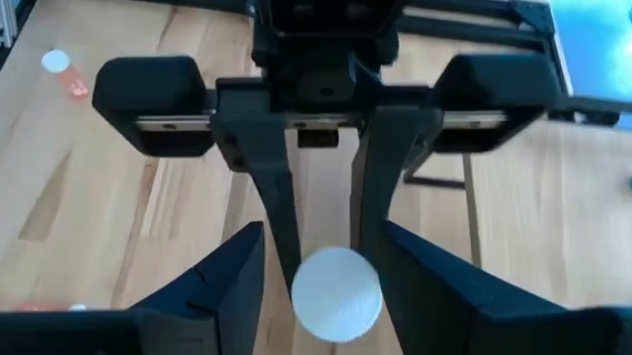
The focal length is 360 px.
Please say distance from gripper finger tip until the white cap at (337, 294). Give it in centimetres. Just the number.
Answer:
1.8
